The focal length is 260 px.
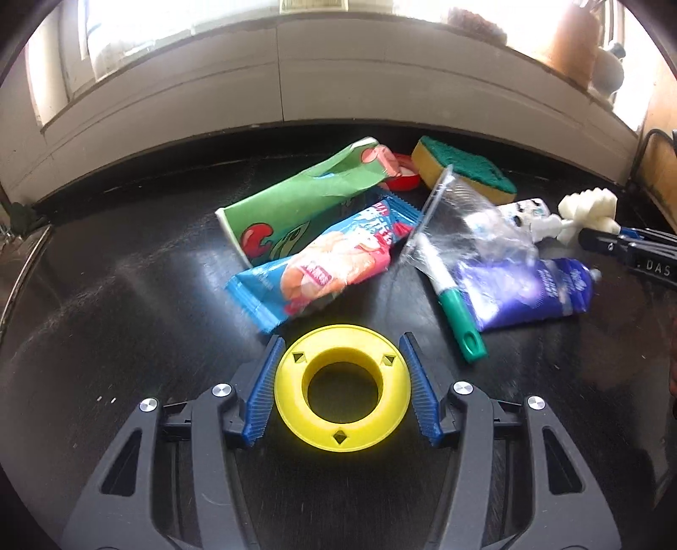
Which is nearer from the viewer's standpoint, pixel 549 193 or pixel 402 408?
pixel 402 408

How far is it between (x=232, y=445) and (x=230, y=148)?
304mm

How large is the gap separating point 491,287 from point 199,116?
34.7 cm

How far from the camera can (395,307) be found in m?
0.156

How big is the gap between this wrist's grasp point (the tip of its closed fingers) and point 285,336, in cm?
3.3

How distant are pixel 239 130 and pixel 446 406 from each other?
1.034 feet

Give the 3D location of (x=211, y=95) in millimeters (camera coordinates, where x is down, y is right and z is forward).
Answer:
(-207, -147, 219)

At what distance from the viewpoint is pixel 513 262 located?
16.8 centimetres

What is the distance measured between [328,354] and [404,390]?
37 mm

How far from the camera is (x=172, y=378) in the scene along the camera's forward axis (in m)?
0.123

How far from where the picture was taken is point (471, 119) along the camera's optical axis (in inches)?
9.93

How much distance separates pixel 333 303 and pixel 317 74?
0.788 ft

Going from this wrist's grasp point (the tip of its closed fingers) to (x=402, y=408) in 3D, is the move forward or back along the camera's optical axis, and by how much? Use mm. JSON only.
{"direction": "back", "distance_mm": 38}

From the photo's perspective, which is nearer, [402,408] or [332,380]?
[402,408]

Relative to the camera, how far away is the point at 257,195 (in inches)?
5.48

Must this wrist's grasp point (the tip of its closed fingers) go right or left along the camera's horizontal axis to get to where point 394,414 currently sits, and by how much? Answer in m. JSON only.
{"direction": "right", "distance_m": 0.022}

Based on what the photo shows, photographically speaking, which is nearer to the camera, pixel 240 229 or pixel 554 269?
pixel 240 229

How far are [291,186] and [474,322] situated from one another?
0.452 ft

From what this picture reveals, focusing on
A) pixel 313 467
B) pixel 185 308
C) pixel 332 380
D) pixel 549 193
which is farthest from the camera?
pixel 549 193

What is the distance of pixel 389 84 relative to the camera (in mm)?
227

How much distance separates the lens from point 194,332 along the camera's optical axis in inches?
5.60

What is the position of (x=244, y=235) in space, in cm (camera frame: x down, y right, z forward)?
(-2.2, -5.2, 13.4)

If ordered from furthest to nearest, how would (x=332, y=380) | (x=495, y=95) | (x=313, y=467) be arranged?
(x=495, y=95) > (x=332, y=380) > (x=313, y=467)

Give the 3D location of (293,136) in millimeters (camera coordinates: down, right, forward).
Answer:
(-159, -53, 264)

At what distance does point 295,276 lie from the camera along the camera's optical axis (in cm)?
12.3

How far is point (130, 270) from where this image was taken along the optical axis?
0.173 meters

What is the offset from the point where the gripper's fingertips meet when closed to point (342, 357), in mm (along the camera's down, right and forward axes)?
(4, 1, -12)
